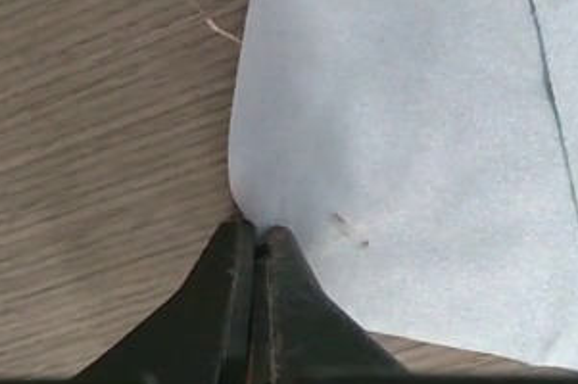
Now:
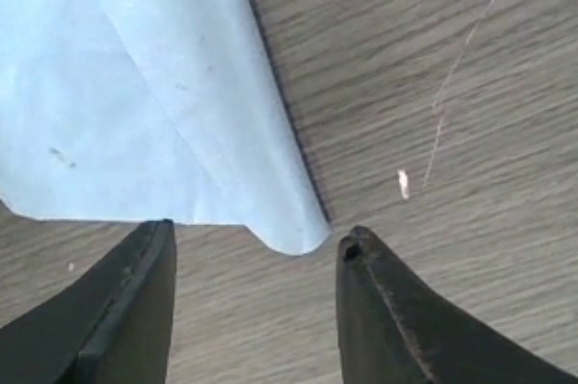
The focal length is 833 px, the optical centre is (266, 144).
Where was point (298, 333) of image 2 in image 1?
out of view
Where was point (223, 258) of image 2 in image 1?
out of view
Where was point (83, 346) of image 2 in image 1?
on the gripper
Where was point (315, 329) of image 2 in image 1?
out of view
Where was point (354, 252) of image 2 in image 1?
on the gripper
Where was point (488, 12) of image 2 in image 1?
out of view
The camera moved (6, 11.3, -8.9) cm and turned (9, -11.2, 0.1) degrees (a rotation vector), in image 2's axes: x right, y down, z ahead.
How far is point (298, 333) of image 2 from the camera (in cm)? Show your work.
In image 1: out of view, so can't triangulate
Depth ≈ 25.4 cm
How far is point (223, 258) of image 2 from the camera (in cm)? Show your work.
In image 1: out of view, so can't triangulate
Depth ≈ 25.5 cm
